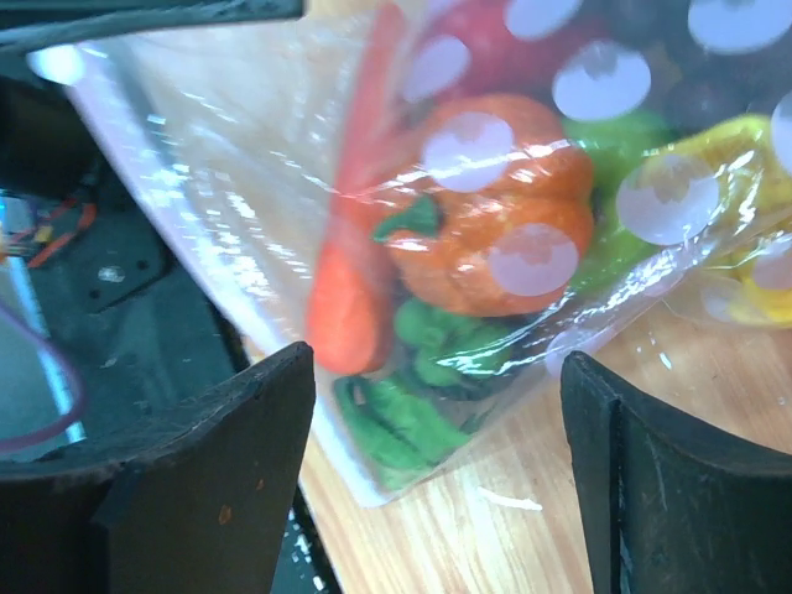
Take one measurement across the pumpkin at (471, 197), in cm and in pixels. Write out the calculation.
True size ≈ 5.8 cm
Edges: (410, 164), (582, 256)
Size in pixels = √((582 − 410)² + (256 − 164)²) = 195 px
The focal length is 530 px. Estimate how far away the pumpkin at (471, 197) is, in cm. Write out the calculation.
Distance = focal length × true size ÷ size in pixels = 530 × 5.8 ÷ 195 = 15.8 cm
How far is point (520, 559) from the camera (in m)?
0.27
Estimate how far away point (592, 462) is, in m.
0.11
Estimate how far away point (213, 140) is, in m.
0.24
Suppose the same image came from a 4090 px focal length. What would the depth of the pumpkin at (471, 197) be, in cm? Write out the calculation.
Distance = focal length × true size ÷ size in pixels = 4090 × 5.8 ÷ 195 = 121.7 cm
